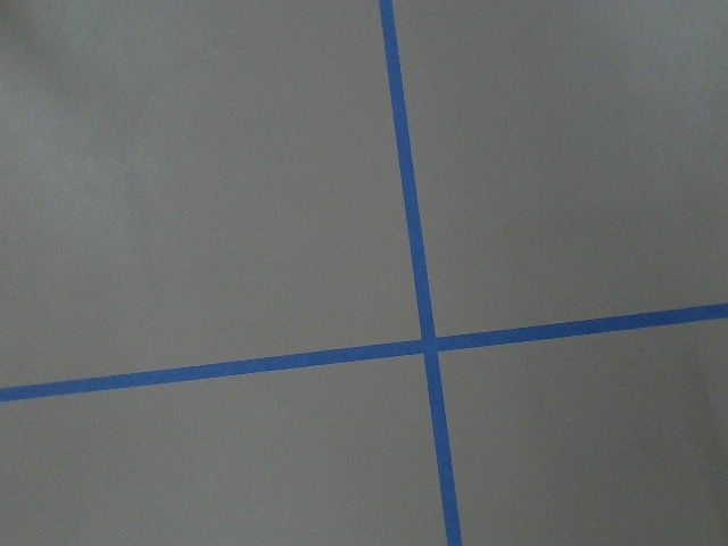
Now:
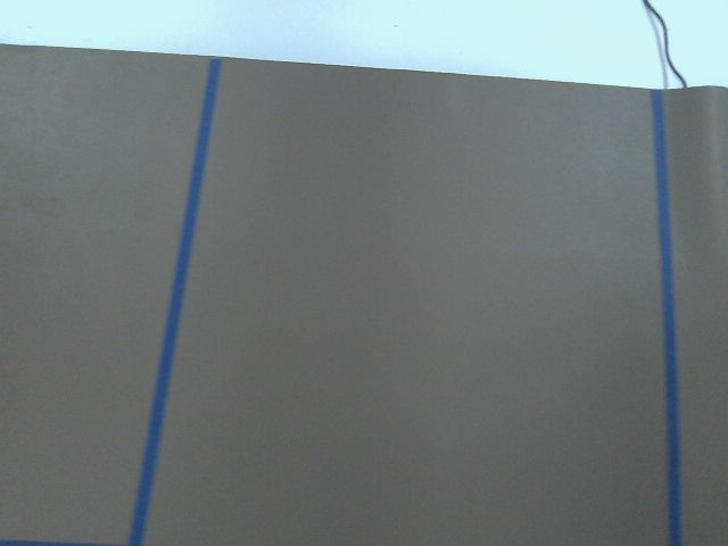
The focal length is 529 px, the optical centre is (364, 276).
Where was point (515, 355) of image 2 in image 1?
out of view
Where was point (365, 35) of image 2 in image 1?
out of view
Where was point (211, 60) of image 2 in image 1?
out of view
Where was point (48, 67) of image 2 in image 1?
out of view
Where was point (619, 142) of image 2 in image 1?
out of view
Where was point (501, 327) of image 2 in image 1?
out of view
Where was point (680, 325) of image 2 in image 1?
out of view
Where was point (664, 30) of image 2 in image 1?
out of view
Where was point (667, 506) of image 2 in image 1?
out of view
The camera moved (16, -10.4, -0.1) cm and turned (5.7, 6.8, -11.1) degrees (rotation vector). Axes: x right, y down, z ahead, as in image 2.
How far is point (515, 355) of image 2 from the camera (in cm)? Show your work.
Match in image 1: out of view, so can't triangulate
Depth by eye ~ 42.2 cm
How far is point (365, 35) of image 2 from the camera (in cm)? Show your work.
Match in image 1: out of view, so can't triangulate
Depth by eye ~ 53.3 cm
